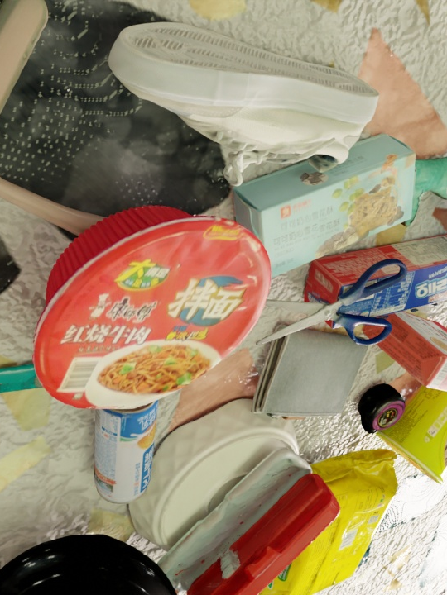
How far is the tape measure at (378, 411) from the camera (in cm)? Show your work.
Edges: (381, 383), (381, 430)
Physical size ≈ 5.9 cm
Size in the image = 430 − 383 = 47 px
Focal length ≈ 760 px
Distance = focal length × physical size / size in the image = 760 × 5.9 / 47 = 95.4 cm
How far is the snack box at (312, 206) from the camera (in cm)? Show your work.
Edges: (239, 222), (415, 153)
Physical size ≈ 17.4 cm
Size in the image = √((415 − 239)² + (222 − 153)²) = 189 px
Distance = focal length × physical size / size in the image = 760 × 17.4 / 189 = 70.0 cm
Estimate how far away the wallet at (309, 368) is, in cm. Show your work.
Edges: (253, 409), (367, 347)
Physical size ≈ 14.2 cm
Size in the image = √((367 − 253)² + (409 − 347)²) = 130 px
Distance = focal length × physical size / size in the image = 760 × 14.2 / 130 = 83.0 cm
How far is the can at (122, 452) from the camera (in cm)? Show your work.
Edges: (127, 410), (119, 503)
Physical size ≈ 8.6 cm
Size in the image = √((127 − 119)² + (503 − 410)²) = 93 px
Distance = focal length × physical size / size in the image = 760 × 8.6 / 93 = 70.3 cm
